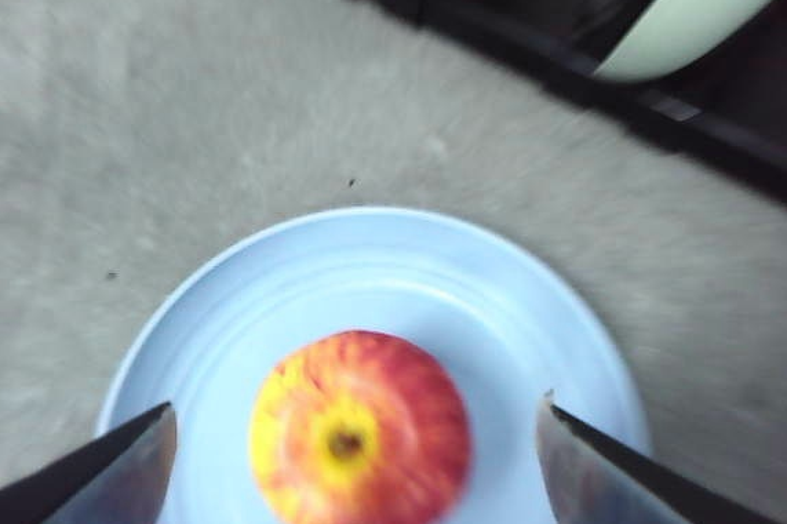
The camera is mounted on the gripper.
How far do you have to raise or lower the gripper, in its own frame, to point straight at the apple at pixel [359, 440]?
2.8 cm down in the tool frame.
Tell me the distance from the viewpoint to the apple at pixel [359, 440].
It's about 17.4 cm away.
